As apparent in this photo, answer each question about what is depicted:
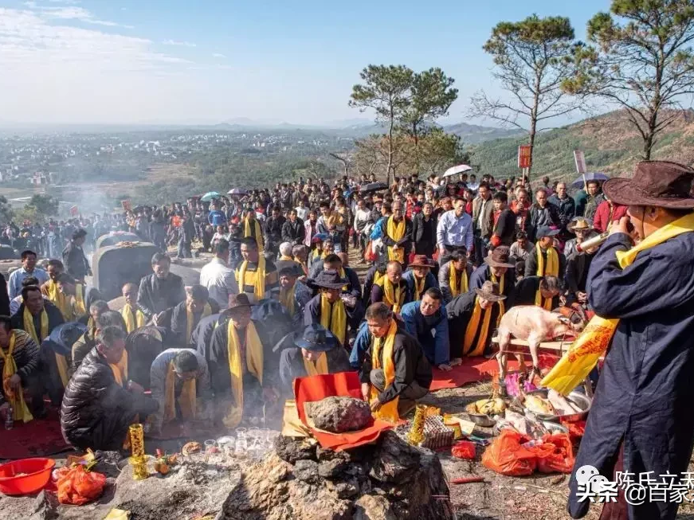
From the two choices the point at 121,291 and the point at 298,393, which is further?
the point at 121,291

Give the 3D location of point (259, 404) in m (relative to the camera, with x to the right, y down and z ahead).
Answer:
(-0.96, 1.59, 5.62)

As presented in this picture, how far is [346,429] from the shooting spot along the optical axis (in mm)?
2423

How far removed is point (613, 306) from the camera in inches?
90.5

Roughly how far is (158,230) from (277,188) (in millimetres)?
7668

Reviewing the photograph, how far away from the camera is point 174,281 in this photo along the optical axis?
7.45 metres

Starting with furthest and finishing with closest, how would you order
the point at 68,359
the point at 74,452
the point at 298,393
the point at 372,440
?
the point at 68,359 > the point at 74,452 > the point at 298,393 > the point at 372,440

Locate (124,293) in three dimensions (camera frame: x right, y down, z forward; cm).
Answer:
(-304, 46, 692)

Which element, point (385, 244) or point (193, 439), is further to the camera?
point (385, 244)

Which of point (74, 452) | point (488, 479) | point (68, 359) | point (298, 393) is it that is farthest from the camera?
point (68, 359)

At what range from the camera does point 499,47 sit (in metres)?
18.2

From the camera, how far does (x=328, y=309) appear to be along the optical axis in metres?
6.56

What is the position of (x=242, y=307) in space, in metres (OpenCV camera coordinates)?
(-1.15, 0.53, 5.63)

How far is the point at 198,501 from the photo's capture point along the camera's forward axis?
3437 mm

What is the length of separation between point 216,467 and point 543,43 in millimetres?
18021

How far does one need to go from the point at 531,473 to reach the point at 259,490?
8.38 feet

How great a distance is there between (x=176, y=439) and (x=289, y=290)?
2881 millimetres

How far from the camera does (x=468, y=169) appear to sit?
14.9 metres

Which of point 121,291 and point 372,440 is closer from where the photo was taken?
point 372,440

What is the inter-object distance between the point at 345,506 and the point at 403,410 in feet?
10.1

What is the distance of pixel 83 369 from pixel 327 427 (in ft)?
11.0

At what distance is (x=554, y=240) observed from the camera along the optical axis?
7.84m

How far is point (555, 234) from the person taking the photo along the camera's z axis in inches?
325
